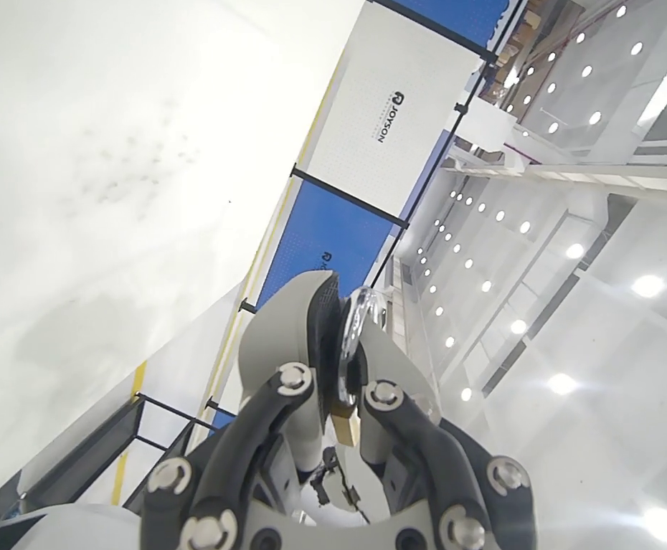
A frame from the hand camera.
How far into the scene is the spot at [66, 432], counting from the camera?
1.65 m
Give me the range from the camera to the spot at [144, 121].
0.23 m
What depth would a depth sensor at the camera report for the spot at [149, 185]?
0.27 m
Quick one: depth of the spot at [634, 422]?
5.37 m
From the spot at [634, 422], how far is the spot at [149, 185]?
7.88 m
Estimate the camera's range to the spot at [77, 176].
0.20 m
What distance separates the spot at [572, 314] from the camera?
7.26 m
